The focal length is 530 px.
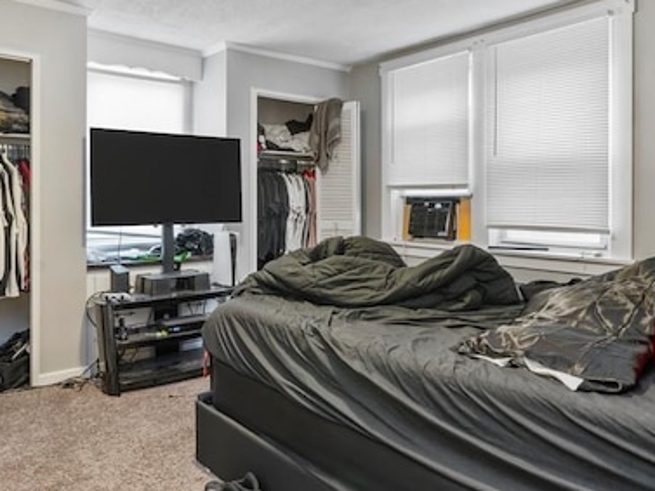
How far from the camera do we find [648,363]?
4.89 feet

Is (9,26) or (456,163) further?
(456,163)

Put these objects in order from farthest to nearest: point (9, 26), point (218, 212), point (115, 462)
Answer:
point (218, 212), point (9, 26), point (115, 462)

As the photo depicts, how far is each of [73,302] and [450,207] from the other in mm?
2943

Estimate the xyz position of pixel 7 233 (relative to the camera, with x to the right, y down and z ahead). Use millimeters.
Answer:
(-2057, -80, 3309)

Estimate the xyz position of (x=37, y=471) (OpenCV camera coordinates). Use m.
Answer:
(-1.33, 1.03, 2.44)

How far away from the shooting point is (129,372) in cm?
356

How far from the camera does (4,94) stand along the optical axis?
349 cm

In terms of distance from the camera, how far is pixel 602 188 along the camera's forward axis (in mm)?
3501

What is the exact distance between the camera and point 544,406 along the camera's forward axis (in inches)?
53.8

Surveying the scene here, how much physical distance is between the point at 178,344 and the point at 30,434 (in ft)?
4.42

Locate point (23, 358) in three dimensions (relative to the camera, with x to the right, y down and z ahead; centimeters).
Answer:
(-202, 74, 347)

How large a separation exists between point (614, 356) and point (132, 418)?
100 inches

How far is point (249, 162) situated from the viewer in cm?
444

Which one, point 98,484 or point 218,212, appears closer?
point 98,484

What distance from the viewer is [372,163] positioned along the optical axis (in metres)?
5.09

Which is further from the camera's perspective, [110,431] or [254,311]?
[110,431]

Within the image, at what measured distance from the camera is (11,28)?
321cm

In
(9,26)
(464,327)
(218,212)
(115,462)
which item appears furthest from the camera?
(218,212)

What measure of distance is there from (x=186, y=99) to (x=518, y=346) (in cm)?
393

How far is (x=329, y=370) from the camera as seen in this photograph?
1.86m

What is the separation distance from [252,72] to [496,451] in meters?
3.84

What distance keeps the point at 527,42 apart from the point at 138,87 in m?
3.08
